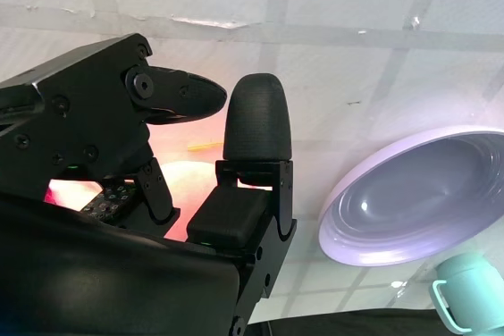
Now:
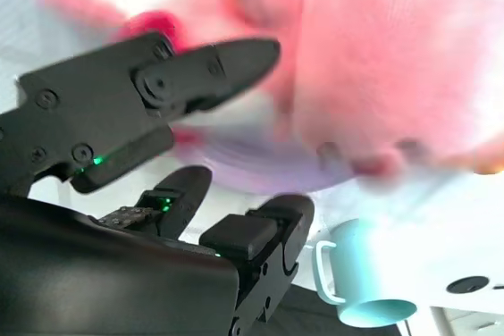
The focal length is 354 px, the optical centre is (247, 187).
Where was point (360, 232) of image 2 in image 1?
[466, 267]
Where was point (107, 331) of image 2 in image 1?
on the gripper
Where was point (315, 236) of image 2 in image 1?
[421, 272]
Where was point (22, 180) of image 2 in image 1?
on the gripper
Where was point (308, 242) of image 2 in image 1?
[416, 277]
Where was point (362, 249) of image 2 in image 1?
[473, 283]
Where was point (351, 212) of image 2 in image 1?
[454, 251]
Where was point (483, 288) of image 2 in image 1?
out of view
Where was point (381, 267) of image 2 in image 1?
[495, 297]
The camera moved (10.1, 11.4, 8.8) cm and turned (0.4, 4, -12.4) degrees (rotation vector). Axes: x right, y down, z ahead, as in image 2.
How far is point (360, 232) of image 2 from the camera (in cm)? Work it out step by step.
In image 1: (466, 267)
Lens distortion: small
Corrected for the turn = (466, 267) rotated by (-0.4, -4, 12.4) degrees = (412, 308)
Disparity in y = 308 − 232 = 76 px
Pixels from centre = 308 − 187 = 121 px
Depth = (focal length × move down − pixels from centre × move ahead) / disparity = (354 × 11.4 − 121 × 8.8) / 76 = (4035.6 − 1064.8) / 76 = 2970.8 / 76 = 39.1 cm
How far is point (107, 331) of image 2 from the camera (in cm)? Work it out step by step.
In image 1: it moves with the camera, so can't triangulate
Estimated depth ≈ 6.0 cm
